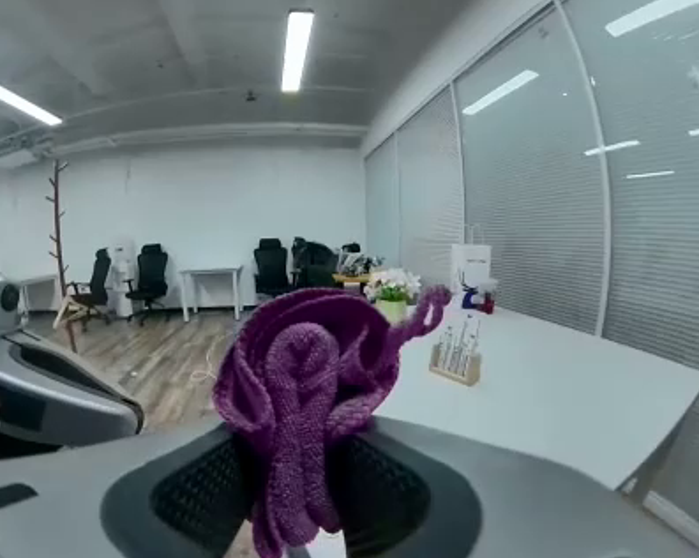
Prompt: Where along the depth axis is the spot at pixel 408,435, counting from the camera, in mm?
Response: 75

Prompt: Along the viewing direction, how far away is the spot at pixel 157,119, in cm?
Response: 288.6

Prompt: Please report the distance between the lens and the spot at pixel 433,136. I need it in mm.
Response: 2242

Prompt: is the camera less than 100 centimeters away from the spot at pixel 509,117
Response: No.

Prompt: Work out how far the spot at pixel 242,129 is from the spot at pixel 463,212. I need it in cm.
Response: 313.8

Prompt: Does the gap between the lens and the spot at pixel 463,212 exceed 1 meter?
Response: Yes.

